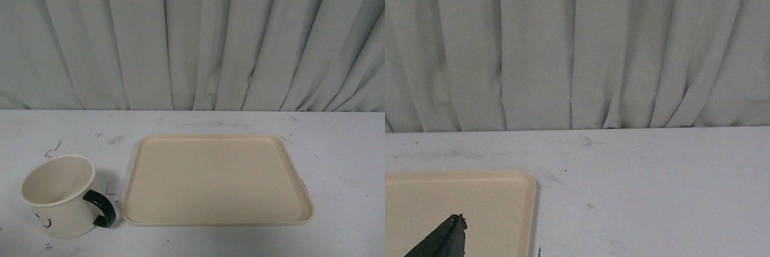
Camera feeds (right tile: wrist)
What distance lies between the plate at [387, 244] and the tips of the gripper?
43.1 cm
